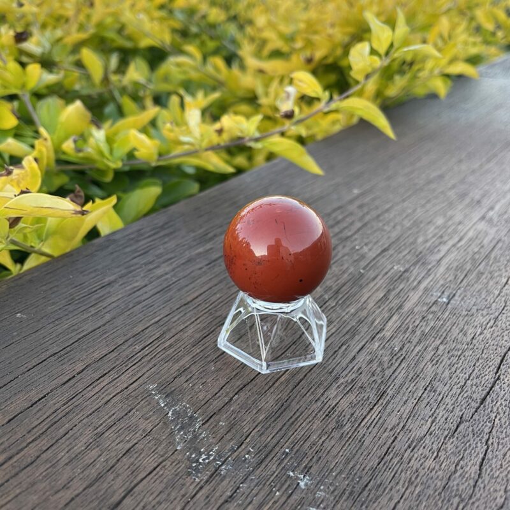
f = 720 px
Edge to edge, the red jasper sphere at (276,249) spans 0.039 m.
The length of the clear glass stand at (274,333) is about 0.041 m.
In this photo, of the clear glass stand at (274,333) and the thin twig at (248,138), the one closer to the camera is the clear glass stand.
